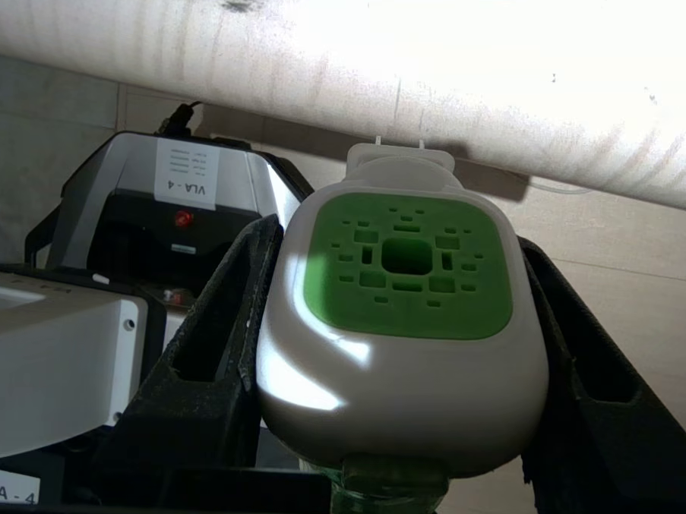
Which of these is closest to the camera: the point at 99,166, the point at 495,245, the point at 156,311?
the point at 495,245

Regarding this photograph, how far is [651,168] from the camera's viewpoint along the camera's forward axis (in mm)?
236

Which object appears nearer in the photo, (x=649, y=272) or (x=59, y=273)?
(x=59, y=273)

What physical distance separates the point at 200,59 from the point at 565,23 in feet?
0.579

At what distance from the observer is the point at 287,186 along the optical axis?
89.2 centimetres

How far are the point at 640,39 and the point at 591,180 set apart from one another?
6.8 cm

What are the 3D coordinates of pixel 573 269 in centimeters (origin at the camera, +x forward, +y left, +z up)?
(98.3, -46.8, -2.6)

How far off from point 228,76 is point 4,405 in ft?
1.036

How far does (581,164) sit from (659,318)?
90.9 cm

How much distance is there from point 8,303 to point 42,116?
36.76 inches

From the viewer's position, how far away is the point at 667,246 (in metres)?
0.944

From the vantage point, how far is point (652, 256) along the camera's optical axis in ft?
3.123

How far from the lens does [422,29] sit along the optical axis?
0.228 meters

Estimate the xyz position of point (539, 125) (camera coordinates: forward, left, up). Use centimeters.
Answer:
(23.5, -9.5, 6.4)

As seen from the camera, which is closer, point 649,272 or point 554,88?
point 554,88

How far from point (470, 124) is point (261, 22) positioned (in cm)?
11.4

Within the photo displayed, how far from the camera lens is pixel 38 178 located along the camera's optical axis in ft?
4.141

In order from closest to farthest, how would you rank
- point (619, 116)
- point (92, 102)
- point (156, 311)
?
point (619, 116) < point (156, 311) < point (92, 102)

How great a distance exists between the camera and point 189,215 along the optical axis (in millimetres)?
922

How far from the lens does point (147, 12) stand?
0.241m

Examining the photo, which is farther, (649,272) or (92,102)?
(92,102)

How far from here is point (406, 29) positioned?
22.9 centimetres

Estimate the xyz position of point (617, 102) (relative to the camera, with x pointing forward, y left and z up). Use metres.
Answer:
(0.224, -0.128, 0.072)
